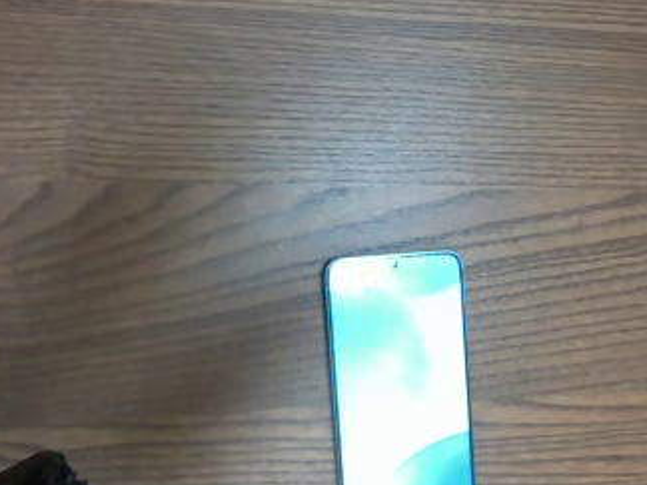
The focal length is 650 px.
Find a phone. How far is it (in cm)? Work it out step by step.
Pixel: (396, 292)
Edge pixels: (334, 403), (468, 396)
Size in the image = √((468 - 334)² + (403 - 396)²) = 134 px
Physical size ≈ 7.3 cm
Depth = focal length × physical size / size in the image = 650 × 7.3 / 134 = 35.4 cm
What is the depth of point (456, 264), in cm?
35.4
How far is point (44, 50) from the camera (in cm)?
31.5
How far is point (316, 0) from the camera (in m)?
0.342
